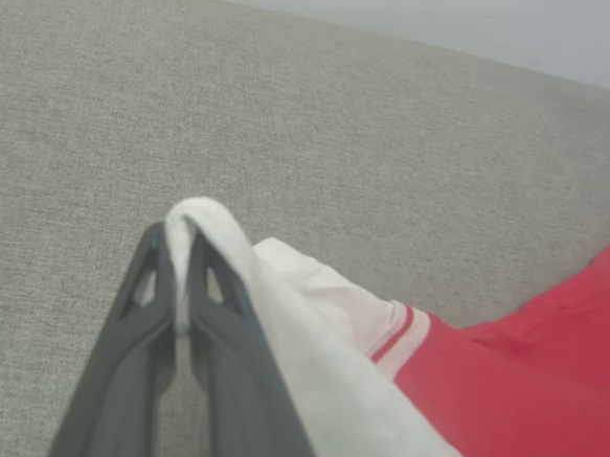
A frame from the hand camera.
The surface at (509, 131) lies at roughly 380 millimetres from the camera.
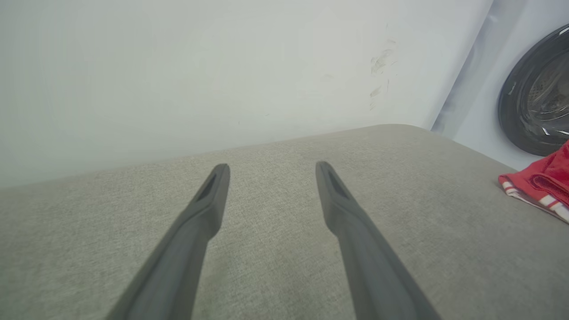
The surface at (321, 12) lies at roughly 459 millimetres from the camera.
